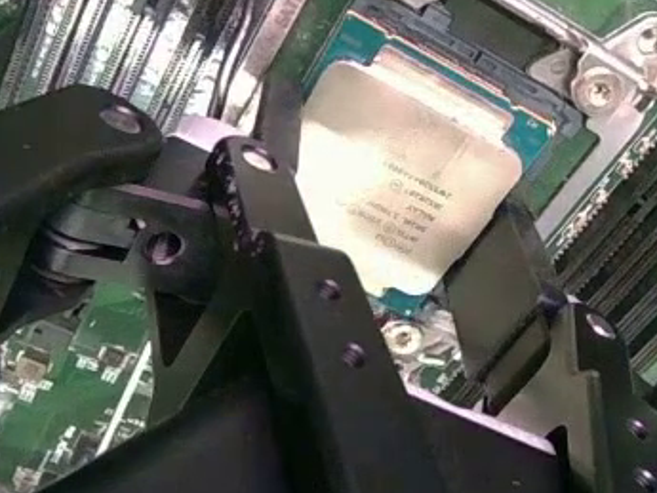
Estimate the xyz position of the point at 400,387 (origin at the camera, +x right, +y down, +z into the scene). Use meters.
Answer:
(0.007, 0.014, 0.078)

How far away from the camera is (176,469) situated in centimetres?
6.6

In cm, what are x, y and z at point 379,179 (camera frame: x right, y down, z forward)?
(1.0, -1.3, 14.4)

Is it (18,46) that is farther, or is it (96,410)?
(96,410)

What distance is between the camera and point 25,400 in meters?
0.197

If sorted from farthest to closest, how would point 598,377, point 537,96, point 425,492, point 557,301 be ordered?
1. point 537,96
2. point 557,301
3. point 598,377
4. point 425,492

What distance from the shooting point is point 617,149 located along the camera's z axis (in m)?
0.154

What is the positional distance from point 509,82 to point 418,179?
2.6cm

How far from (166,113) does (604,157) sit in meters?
0.090

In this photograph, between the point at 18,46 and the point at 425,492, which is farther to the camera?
the point at 18,46

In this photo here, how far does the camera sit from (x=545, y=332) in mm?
120

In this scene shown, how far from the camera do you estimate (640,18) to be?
0.460ft

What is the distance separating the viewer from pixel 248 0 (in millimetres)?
138

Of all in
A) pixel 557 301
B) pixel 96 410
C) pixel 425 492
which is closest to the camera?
pixel 425 492

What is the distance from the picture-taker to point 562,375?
0.107 metres

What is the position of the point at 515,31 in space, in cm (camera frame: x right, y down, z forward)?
(3.6, -4.1, 14.2)

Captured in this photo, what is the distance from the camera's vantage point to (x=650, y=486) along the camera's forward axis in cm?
8.6

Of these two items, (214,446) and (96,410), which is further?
(96,410)

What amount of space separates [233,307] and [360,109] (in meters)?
0.056

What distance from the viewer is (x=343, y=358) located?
77mm

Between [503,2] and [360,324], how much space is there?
0.079 meters
